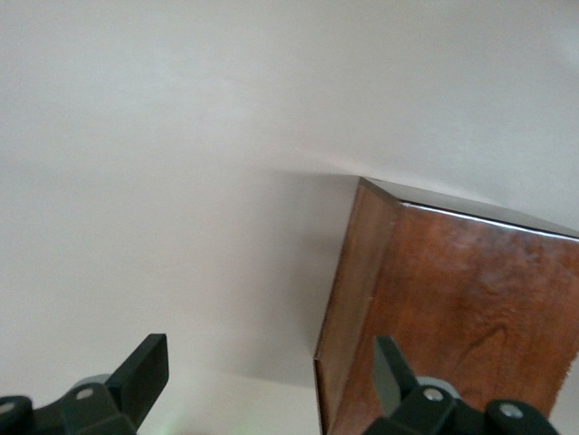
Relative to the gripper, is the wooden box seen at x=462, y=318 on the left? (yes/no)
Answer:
no
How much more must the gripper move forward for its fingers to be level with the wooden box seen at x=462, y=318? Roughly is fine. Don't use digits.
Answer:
nine inches
